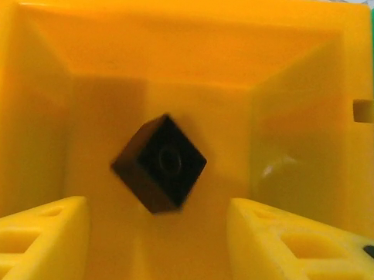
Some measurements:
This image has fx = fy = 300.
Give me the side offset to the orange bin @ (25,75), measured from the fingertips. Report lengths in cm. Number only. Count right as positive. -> -4.5
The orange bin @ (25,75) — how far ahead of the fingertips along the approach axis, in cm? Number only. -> 2.6
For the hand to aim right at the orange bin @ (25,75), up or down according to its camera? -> up
